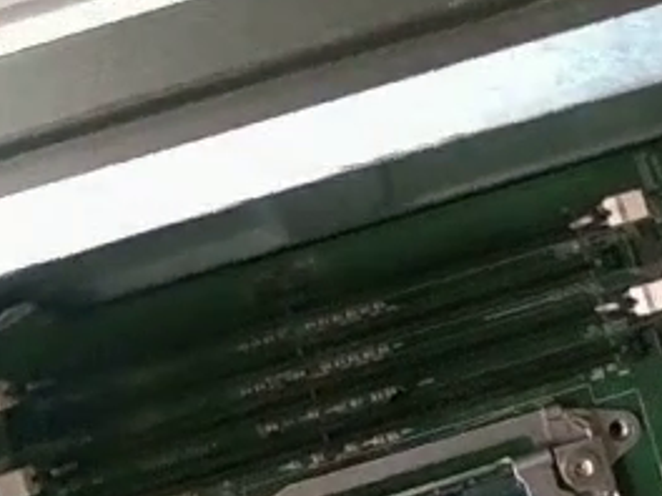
Which is closer to where the photo was taken from, the surface at (91, 351) or the surface at (565, 6)?
Answer: surface at (565, 6)
Work out whether the surface at (181, 479) or the surface at (452, 86) is the more distant one.
Answer: surface at (181, 479)
what is distance of the surface at (96, 71) to the camera
Answer in meters.
Answer: 0.088
Range to the surface at (542, 329)? Answer in meters.
Answer: 0.230
